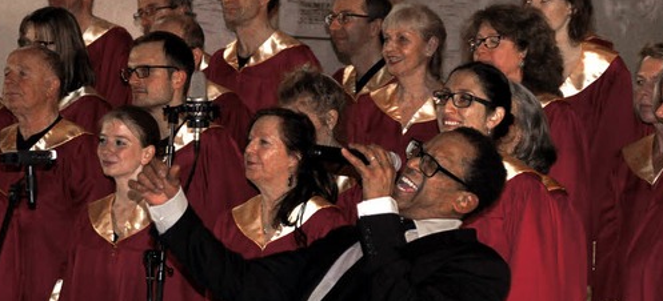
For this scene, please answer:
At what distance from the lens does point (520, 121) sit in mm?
5578

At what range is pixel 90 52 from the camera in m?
8.36

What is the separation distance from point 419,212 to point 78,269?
2453 mm

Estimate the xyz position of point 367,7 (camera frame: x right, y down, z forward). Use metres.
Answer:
(0.18, -0.73, 7.87)

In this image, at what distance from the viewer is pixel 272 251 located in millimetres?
5867

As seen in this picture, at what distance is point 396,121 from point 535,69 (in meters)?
0.87

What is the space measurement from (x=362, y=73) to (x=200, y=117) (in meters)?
2.95

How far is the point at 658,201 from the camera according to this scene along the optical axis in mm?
5606

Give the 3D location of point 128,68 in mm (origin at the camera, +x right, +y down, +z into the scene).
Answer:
(-921, -373, 6983)

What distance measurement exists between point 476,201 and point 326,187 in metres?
1.76

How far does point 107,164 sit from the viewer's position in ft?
20.3

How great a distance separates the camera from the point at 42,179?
7010mm

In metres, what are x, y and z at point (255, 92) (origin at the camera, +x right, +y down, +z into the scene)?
(-0.40, -0.30, 8.01)

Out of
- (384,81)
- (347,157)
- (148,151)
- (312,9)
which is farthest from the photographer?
(312,9)

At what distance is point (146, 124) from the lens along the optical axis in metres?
6.20

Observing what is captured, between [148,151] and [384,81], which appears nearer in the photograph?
[148,151]

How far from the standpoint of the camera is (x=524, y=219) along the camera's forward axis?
5.31 m

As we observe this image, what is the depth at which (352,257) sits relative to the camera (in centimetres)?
429

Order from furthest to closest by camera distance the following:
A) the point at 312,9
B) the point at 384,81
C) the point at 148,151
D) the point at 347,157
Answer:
the point at 312,9 > the point at 384,81 > the point at 148,151 > the point at 347,157

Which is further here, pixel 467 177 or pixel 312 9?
pixel 312 9

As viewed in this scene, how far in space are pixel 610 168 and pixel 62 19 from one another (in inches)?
111

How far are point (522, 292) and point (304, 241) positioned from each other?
37.0 inches
